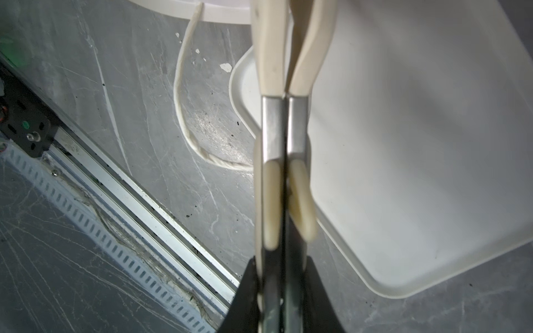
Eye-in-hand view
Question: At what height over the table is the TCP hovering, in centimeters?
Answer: around 13.1 cm

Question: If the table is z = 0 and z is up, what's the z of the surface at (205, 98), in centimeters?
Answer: around 0.0 cm

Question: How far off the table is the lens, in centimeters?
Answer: around 21.1 cm

